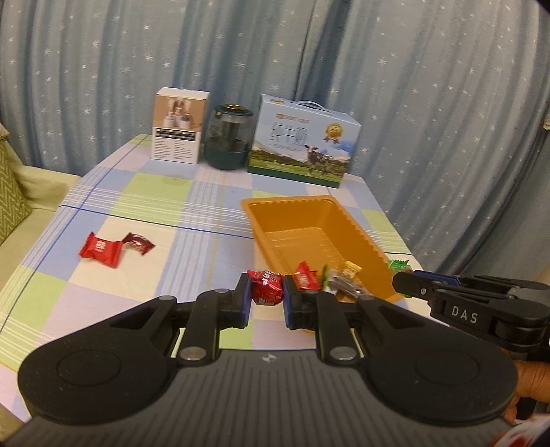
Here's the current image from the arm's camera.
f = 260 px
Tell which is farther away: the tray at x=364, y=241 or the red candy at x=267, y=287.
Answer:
Probably the tray.
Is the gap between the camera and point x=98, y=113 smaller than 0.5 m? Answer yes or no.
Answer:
no
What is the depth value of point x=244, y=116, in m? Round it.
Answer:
0.61 m, roughly.
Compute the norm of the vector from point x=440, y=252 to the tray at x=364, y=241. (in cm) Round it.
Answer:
They're about 98 cm apart.
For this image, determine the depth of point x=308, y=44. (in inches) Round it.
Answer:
That's 25 in.
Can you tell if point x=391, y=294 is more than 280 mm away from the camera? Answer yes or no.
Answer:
yes
